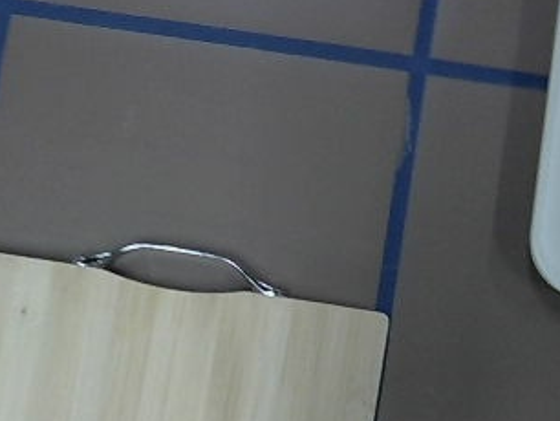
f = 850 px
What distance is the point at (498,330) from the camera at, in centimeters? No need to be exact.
around 47 centimeters
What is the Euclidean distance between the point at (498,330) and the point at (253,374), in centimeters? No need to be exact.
around 14 centimeters
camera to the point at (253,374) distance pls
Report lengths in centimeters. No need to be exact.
around 46 centimeters
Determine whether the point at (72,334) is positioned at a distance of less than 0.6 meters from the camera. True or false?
true
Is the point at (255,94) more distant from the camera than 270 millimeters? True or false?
true
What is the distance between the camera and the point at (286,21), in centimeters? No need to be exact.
around 50 centimeters
